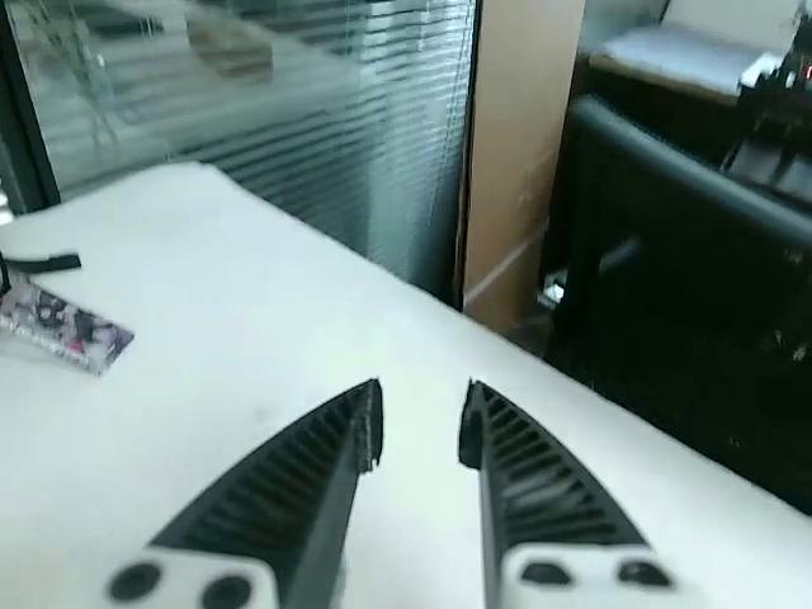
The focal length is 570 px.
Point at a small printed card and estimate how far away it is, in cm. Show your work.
Pixel: (64, 333)
Opposite edges: (48, 352), (73, 305)
Span in the image = √((73 − 48)² + (352 − 305)²) = 53 px
Actual span ≈ 4.5 cm
Depth = focal length × actual span ÷ span in the image = 570 × 4.5 ÷ 53 = 48.4 cm
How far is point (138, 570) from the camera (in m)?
0.076
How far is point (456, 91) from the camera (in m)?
1.131
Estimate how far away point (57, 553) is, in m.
0.344
